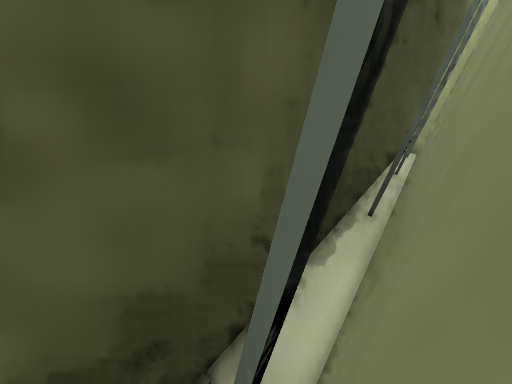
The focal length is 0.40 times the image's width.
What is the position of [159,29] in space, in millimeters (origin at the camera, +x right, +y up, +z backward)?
(-53, 88, -119)

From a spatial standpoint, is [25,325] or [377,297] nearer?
[25,325]

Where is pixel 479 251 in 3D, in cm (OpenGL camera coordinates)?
(8.8, -2.3, -8.6)

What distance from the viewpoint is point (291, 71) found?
22.9cm

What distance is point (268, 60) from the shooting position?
195 millimetres

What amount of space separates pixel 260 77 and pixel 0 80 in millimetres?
163

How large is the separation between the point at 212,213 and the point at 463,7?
2178 mm

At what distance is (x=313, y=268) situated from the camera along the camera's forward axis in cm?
69.4

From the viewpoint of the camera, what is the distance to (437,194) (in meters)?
0.222

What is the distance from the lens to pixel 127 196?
144 millimetres

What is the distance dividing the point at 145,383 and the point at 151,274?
0.172 metres

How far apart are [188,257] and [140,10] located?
194 millimetres

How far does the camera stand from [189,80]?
144mm

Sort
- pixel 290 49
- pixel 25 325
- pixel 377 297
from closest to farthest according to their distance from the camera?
pixel 25 325
pixel 290 49
pixel 377 297

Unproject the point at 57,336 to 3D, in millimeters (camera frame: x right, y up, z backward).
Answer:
(-133, -97, -146)

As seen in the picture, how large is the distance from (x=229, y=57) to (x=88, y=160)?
0.385 feet

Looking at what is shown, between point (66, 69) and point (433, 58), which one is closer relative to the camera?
point (66, 69)

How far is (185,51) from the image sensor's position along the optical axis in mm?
134

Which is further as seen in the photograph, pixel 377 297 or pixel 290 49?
pixel 377 297

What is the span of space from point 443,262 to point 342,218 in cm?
94.9

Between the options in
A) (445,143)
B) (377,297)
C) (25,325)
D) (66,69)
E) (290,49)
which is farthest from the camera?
(445,143)

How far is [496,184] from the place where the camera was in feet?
0.333

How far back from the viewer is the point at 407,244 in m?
0.242
